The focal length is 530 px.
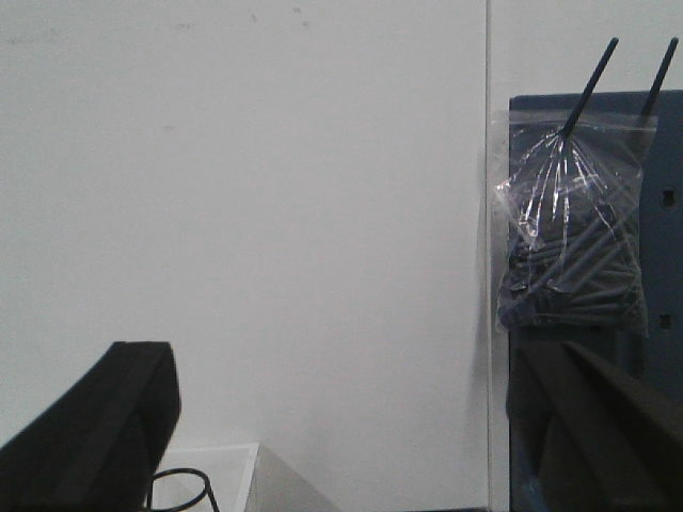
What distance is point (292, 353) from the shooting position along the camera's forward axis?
27.74 inches

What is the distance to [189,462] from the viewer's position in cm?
69.7

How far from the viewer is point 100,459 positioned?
76mm

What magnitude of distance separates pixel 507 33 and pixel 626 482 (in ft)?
2.27

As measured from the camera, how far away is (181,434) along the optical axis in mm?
710

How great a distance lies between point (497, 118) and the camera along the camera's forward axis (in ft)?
2.23

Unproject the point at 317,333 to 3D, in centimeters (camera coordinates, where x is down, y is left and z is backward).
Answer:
(12.7, 3.7, -70.4)

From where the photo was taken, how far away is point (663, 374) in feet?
2.31

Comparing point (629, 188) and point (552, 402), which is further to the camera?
point (629, 188)

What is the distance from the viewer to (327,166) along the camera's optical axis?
2.234 feet

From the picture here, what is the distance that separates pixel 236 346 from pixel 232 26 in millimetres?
409

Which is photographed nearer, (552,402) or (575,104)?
(552,402)

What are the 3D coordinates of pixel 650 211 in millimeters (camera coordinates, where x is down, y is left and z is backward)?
(-34, -388, -679)

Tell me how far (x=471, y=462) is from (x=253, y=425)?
30.5 centimetres

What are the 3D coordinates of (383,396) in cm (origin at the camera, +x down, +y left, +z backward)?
(21.5, -5.2, -71.9)

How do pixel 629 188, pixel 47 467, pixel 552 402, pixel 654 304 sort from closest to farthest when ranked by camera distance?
pixel 47 467 → pixel 552 402 → pixel 629 188 → pixel 654 304

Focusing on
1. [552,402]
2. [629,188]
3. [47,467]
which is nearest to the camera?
[47,467]

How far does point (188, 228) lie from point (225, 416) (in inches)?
10.11

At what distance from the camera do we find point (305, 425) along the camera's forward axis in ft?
2.35

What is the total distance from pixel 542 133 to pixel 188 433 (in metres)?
0.60

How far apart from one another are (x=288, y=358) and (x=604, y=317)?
39.6cm

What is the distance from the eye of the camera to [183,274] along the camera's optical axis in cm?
68.5

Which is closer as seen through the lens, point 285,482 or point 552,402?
point 552,402
